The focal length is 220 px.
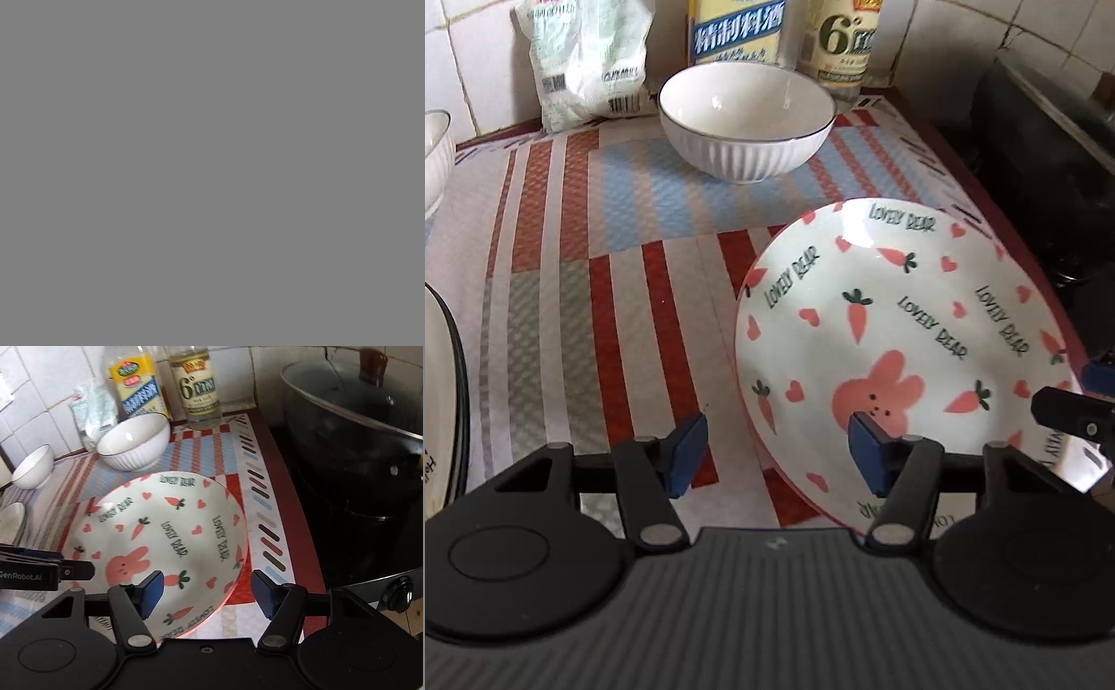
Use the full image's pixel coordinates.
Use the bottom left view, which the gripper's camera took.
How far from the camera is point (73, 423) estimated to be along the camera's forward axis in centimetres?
41.3

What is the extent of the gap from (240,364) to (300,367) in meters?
0.128

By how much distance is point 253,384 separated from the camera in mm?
378

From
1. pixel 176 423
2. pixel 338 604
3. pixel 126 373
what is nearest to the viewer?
pixel 338 604

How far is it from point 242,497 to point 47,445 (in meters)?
0.459

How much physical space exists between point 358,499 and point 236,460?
0.571 ft

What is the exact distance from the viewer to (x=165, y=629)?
0.163 metres

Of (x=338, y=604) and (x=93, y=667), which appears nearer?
(x=93, y=667)

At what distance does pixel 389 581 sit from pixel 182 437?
38.4cm

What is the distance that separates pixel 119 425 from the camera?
1.118ft

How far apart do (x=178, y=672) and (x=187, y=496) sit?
0.219m

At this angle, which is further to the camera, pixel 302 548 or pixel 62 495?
pixel 62 495

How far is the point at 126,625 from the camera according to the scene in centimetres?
6.2

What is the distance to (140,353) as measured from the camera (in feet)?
0.899

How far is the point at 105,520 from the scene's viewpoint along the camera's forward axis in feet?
0.833

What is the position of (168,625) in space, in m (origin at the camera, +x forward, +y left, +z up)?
(0.165, 0.035, -0.086)

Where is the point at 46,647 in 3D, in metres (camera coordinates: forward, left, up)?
(0.043, 0.046, -0.035)

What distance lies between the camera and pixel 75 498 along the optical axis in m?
0.337

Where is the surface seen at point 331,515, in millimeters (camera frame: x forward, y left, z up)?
(271, -158, 4)

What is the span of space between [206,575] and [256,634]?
6.8 cm

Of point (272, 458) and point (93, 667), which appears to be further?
point (272, 458)

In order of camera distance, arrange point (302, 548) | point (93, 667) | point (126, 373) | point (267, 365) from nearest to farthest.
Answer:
point (93, 667) < point (302, 548) < point (126, 373) < point (267, 365)

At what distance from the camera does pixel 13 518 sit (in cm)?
31.4
